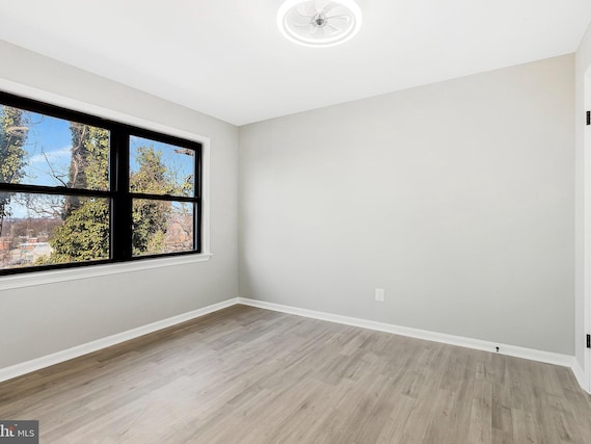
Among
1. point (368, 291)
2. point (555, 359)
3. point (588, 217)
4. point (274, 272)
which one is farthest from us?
point (274, 272)

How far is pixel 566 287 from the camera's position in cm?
245

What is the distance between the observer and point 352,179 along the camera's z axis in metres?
3.48

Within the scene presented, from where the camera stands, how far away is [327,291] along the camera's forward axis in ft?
12.0

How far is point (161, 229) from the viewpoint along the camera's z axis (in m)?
3.55

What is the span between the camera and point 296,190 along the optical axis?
392 centimetres

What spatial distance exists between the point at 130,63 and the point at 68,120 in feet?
2.50

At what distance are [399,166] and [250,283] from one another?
8.45ft

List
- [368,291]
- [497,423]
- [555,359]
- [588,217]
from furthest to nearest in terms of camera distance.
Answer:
[368,291] → [555,359] → [588,217] → [497,423]

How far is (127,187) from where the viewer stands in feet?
10.3

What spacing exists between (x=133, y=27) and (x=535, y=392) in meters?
3.90

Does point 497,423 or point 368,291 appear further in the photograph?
point 368,291

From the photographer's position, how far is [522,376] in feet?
7.56

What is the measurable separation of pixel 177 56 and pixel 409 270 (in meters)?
2.99

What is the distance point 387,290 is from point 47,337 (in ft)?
10.5

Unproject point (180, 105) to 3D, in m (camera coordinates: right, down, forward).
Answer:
(-1.40, -1.41, 3.64)

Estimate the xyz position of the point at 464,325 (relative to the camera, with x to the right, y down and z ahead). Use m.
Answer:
(1.63, 1.00, 2.86)

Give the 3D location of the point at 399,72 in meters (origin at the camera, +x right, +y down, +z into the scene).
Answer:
(0.97, -1.40, 2.78)

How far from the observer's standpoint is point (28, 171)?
8.18ft

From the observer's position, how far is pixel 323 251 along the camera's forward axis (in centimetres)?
370

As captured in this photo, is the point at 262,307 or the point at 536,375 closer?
the point at 536,375

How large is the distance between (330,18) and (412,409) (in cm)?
260

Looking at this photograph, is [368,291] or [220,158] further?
[220,158]
